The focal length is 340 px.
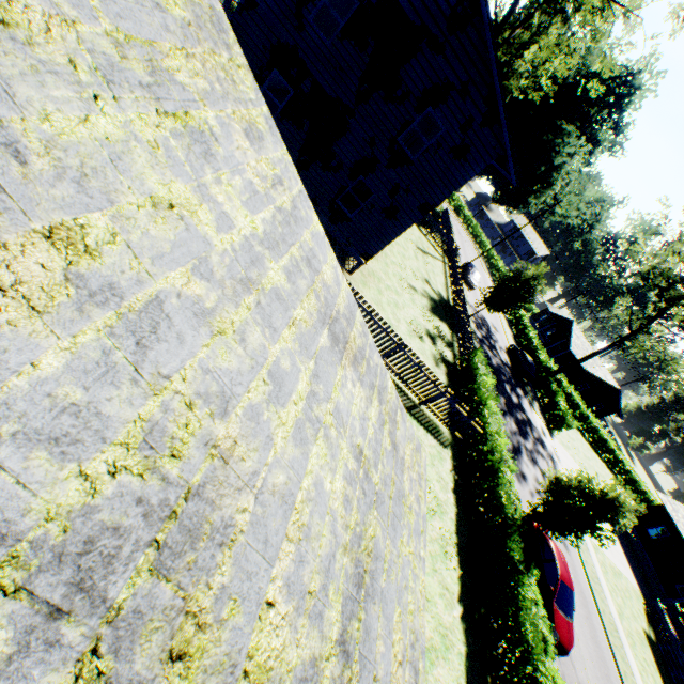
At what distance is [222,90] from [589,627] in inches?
1021

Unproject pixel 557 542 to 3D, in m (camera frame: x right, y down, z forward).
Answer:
(12.64, 11.76, 20.08)

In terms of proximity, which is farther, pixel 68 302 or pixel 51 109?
pixel 51 109

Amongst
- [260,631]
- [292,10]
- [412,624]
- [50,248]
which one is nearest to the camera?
[50,248]

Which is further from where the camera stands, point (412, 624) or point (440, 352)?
point (440, 352)

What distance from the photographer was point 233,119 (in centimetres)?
248

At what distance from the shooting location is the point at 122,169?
152 centimetres

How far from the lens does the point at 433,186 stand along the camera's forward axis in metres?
14.3

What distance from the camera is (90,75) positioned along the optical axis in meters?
1.49

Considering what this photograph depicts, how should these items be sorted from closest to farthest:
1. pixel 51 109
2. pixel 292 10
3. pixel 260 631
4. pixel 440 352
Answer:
pixel 51 109 < pixel 260 631 < pixel 292 10 < pixel 440 352

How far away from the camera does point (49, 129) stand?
1.28 metres

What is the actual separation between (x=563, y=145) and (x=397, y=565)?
48.0 metres

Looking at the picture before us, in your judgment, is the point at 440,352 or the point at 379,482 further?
the point at 440,352

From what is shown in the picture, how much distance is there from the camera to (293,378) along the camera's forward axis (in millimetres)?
2383

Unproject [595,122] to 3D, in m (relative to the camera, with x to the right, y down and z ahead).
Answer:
(32.01, -27.69, 43.12)

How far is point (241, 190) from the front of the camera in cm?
235

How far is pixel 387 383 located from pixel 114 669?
355 cm

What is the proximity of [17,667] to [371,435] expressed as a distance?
9.17ft

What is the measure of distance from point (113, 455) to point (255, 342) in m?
1.01

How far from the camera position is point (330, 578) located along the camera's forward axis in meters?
2.22

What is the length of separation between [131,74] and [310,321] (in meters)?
1.79

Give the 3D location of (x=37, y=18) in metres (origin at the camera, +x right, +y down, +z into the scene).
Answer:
(-1.19, -1.26, 1.34)

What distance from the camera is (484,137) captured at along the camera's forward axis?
1302cm
